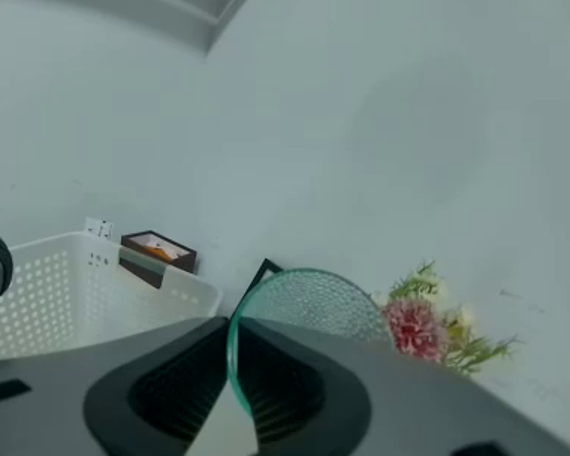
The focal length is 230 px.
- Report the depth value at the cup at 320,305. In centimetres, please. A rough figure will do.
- 13 centimetres
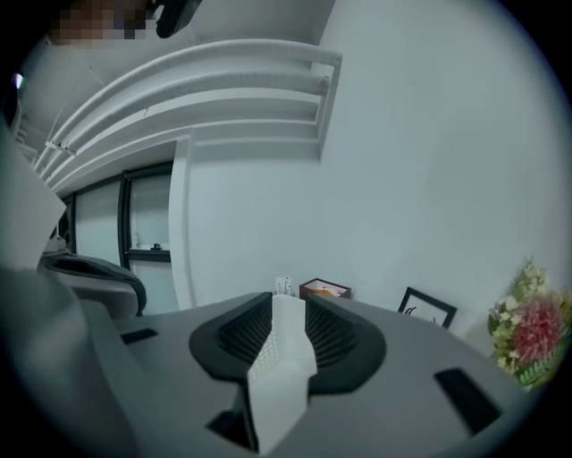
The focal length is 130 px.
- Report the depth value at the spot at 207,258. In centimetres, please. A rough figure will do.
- 73 centimetres
